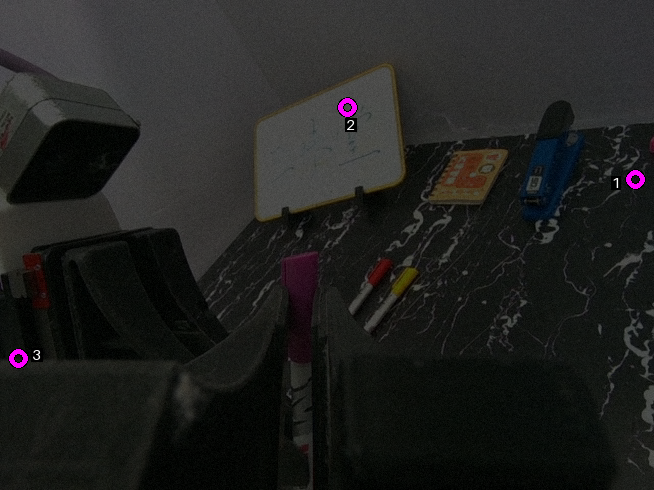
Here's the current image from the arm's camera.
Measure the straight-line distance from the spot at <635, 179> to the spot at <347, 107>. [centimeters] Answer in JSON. {"value_cm": 42.0}
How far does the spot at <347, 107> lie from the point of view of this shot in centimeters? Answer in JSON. {"value_cm": 67.4}
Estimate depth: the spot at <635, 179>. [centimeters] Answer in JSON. {"value_cm": 41.6}
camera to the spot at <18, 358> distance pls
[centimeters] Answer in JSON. {"value_cm": 14.4}
